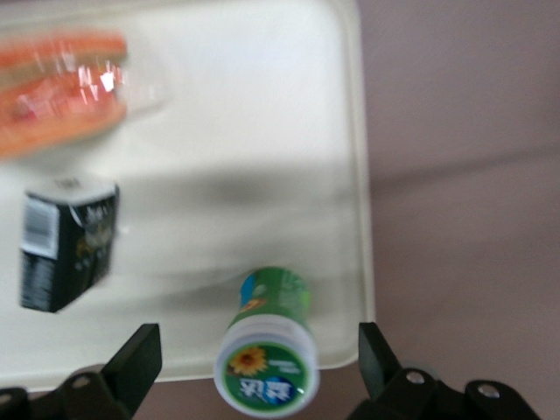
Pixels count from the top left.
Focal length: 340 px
- Give a pixel on the green gum, and its distance along the optical axis in centimetres.
- column 267, row 346, 17 cm
- Point to a cream tray.
- column 245, row 132
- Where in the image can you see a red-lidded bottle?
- no red-lidded bottle in this image
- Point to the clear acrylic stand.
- no clear acrylic stand visible
